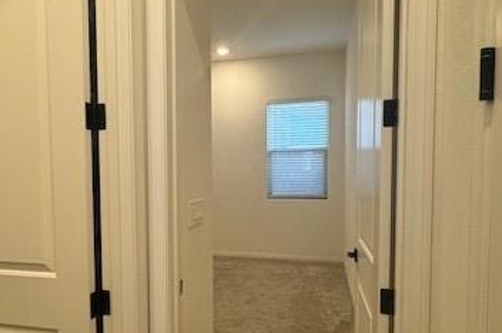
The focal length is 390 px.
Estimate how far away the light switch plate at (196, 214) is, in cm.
199.3
